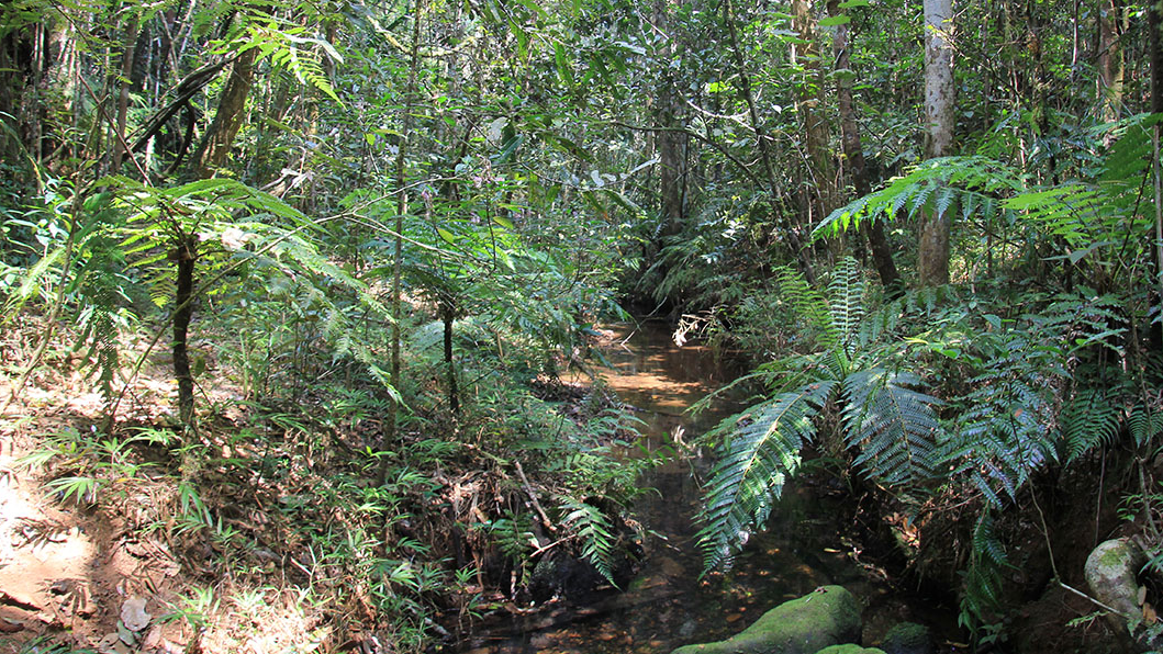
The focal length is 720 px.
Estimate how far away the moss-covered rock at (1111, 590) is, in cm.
280.5
